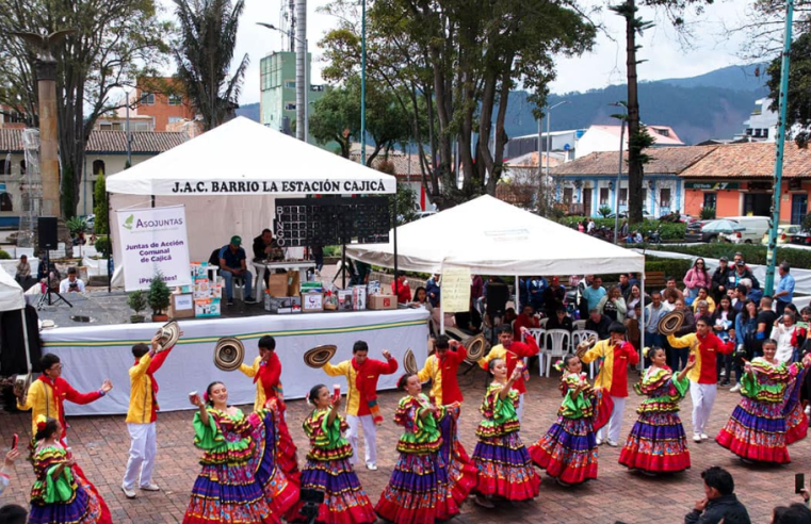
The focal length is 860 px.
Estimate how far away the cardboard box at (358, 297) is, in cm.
1289.8
